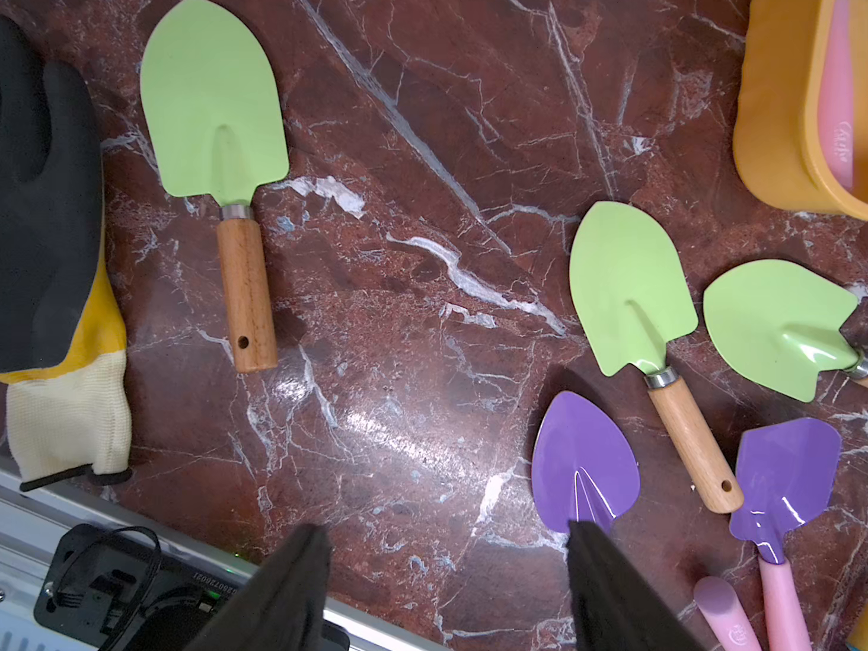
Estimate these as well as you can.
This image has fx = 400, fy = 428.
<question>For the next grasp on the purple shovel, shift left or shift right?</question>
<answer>Right</answer>
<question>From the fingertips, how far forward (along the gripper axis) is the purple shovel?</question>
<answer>130 mm</answer>
